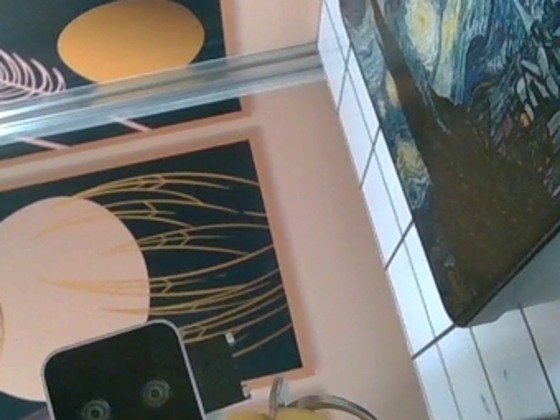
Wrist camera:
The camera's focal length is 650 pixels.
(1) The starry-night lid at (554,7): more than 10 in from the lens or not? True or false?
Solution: false
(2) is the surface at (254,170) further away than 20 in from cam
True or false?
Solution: true
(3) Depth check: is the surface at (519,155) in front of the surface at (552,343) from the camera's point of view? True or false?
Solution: true
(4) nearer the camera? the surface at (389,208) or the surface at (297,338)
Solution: The surface at (389,208) is the nearer one.
